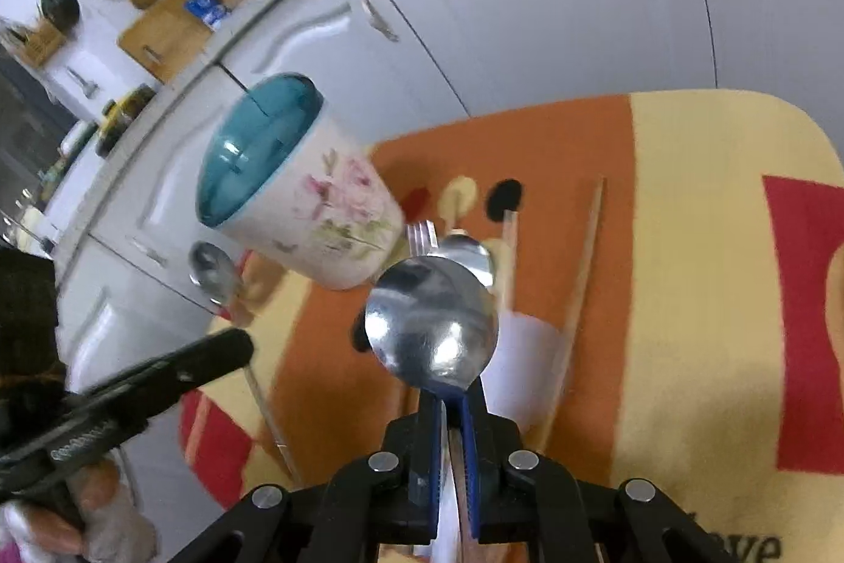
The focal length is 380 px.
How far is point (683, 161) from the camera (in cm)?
18.7
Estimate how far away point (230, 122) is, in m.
0.243
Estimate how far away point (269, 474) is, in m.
0.236
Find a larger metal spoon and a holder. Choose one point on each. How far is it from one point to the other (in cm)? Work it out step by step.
Larger metal spoon: at (432, 322), depth ≈ 11.0 cm
Holder: at (316, 220), depth ≈ 21.9 cm
Gap across the image ≈ 9.1 cm
Depth gap = 21.9 − 11.0 = 10.9 cm
Total distance = √(gap across the image² + depth gap²) = √(9.1² + 10.9²) = 14.2 cm
